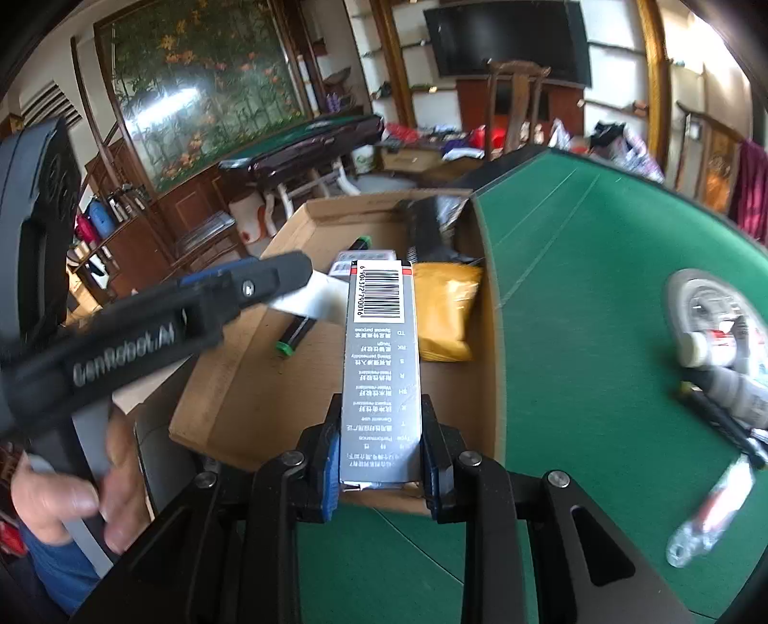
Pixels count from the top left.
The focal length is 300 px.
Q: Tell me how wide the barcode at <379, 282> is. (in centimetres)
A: 1.9
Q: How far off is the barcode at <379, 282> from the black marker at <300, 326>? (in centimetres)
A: 12.3
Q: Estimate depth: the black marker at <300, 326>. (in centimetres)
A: 22.8
